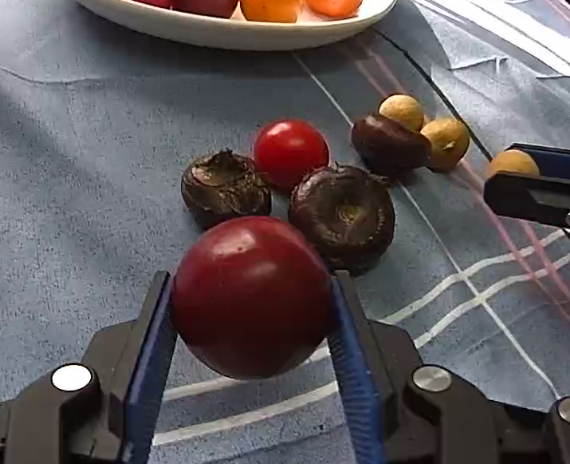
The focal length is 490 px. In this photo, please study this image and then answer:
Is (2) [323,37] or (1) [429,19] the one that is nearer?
(2) [323,37]

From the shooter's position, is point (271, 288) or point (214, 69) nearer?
point (271, 288)

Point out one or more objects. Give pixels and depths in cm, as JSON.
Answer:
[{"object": "dark red plum", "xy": [250, 295], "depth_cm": 10.2}]

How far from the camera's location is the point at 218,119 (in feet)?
0.772

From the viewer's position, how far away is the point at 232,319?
0.102 meters

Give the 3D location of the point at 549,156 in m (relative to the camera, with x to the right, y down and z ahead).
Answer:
(0.117, -0.029, 0.192)

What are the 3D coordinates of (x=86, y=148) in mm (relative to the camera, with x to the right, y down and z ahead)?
(-86, -35, 198)

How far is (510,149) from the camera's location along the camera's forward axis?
0.202 metres

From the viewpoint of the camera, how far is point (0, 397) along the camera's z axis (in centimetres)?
13.1

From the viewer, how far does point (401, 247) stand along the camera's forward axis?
0.208 m

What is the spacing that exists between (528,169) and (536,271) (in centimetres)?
5.6

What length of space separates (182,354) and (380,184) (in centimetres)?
10.2

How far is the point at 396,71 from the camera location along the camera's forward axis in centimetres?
29.7

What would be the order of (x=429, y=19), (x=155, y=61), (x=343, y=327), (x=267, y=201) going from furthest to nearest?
(x=429, y=19) > (x=155, y=61) > (x=267, y=201) > (x=343, y=327)

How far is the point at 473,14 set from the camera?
409mm

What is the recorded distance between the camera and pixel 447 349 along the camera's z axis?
18.1cm
